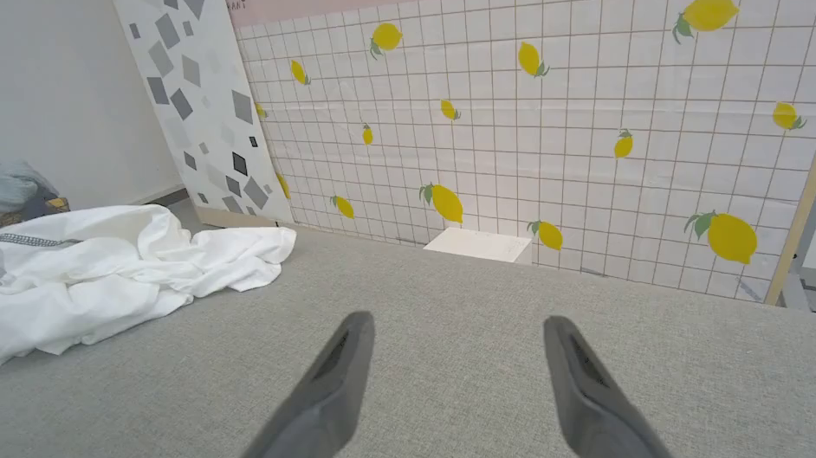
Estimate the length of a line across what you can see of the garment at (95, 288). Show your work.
Physical size: about 11.9 cm
Edge pixels: (71, 212), (110, 335)
Size in pixels = sqrt((110 - 71)^2 + (335 - 212)^2) = 129 px
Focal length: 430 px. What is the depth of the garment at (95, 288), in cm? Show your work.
Depth = focal length * physical size / size in pixels = 430 * 11.9 / 129 = 39.7 cm
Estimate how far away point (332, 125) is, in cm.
107.9
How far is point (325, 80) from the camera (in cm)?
102.0
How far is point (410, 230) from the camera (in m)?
1.13
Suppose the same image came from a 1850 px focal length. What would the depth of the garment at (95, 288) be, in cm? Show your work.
Depth = focal length * physical size / size in pixels = 1850 * 11.9 / 129 = 170.7 cm
